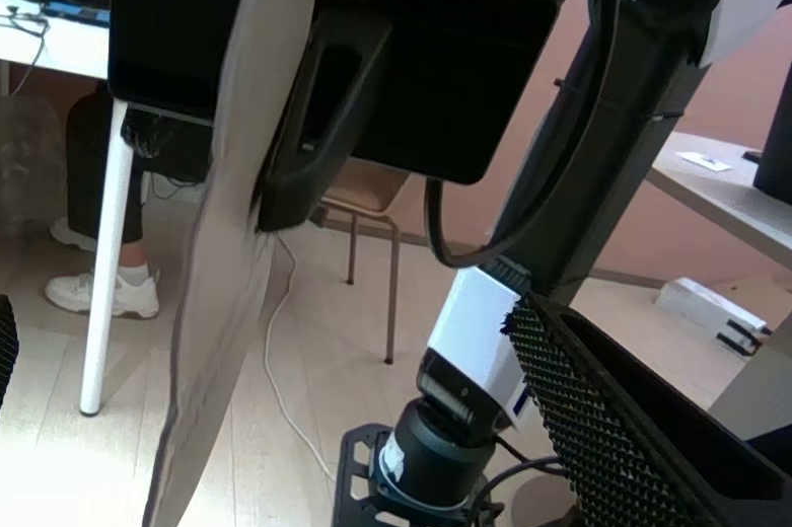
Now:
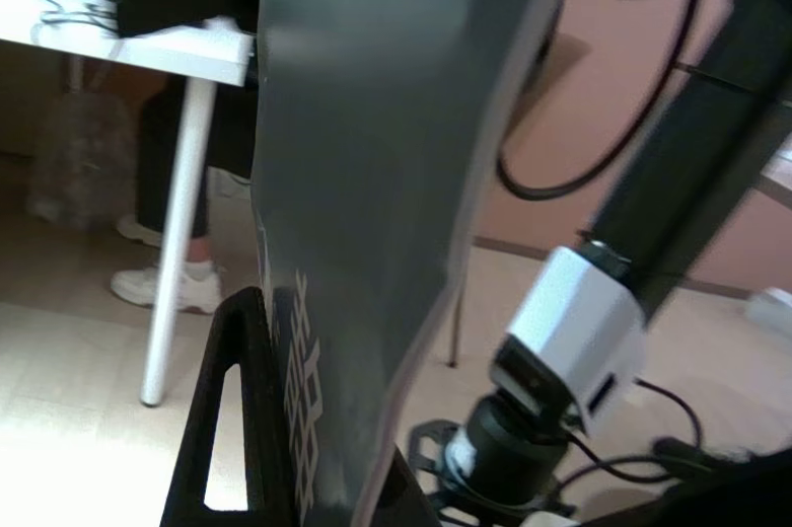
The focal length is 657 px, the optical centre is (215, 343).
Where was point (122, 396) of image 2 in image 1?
[59, 406]
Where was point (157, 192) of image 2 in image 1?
[88, 196]
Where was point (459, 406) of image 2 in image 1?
[394, 408]
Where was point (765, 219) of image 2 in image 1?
[670, 218]
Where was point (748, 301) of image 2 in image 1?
[660, 290]
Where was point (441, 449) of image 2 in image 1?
[374, 454]
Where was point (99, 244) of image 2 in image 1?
[33, 251]
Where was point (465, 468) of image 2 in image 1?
[396, 473]
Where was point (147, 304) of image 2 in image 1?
[83, 311]
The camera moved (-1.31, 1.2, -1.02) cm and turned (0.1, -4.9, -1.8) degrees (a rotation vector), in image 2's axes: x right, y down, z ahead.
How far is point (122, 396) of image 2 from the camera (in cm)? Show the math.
In image 1: (59, 406)
Lens distortion: small
Without the rotation = (59, 406) rotated by (-0.1, 4.9, 1.8) degrees = (115, 402)
Disparity in x = 115 - 122 = -7 px, too small to triangulate
Depth by eye ≈ 143.2 cm
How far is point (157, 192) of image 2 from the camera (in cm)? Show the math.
In image 1: (88, 196)
Lens distortion: small
Without the rotation = (88, 196) rotated by (-0.1, 4.9, 1.8) degrees = (150, 196)
Disparity in x = 150 - 157 = -7 px, too small to triangulate
Depth by eye ≈ 145.3 cm
